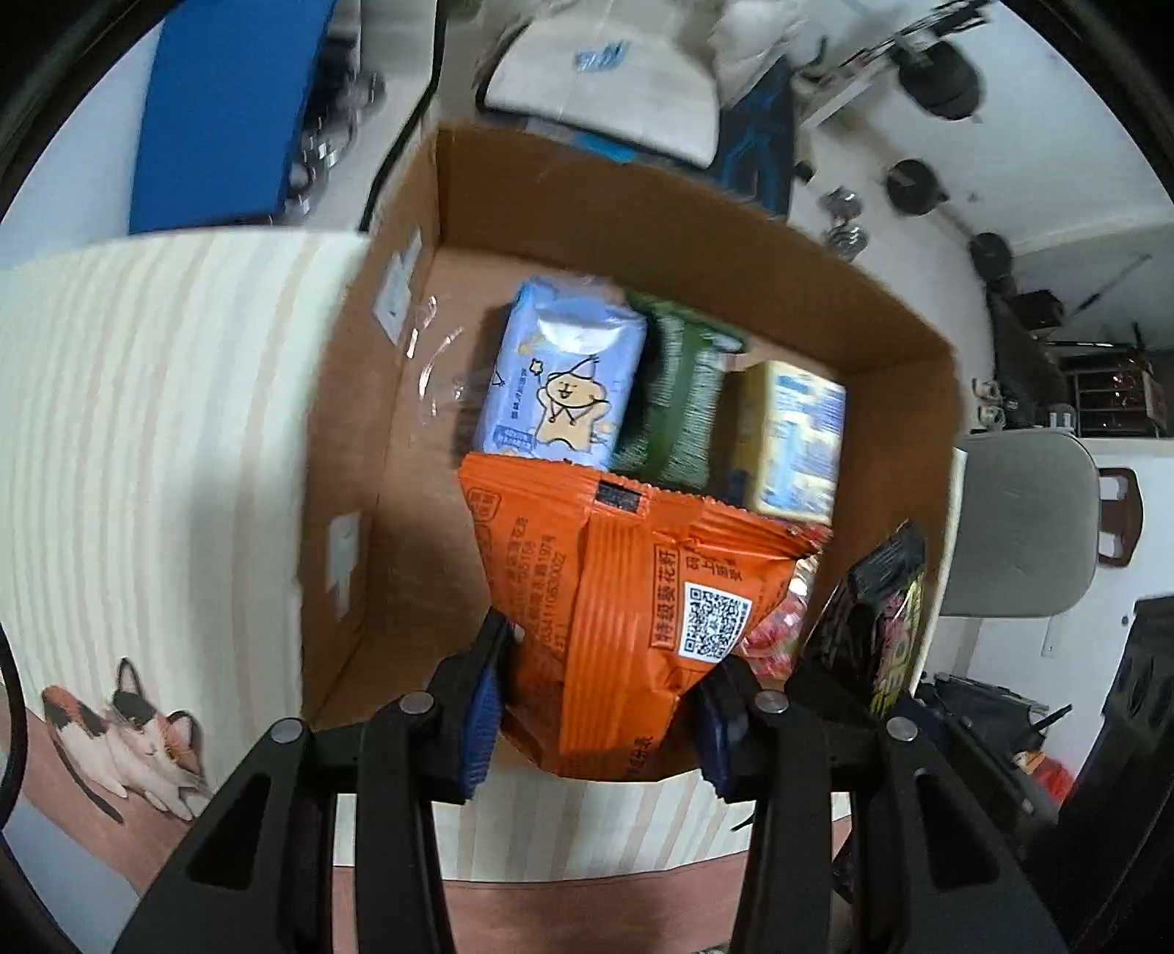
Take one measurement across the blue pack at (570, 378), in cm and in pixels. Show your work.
Physical size ≈ 6.7 cm
Endpoints: (496, 357), (628, 395)
Size in the image = √((628 − 496)² + (395 − 357)²) = 137 px
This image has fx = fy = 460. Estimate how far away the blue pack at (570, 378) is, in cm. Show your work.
Depth = focal length × physical size ÷ size in the image = 460 × 6.7 ÷ 137 = 22.5 cm
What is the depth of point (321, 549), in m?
0.15
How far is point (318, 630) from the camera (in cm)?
14.5
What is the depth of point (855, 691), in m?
0.13
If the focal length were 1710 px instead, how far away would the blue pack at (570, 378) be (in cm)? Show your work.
Depth = focal length × physical size ÷ size in the image = 1710 × 6.7 ÷ 137 = 83.6 cm
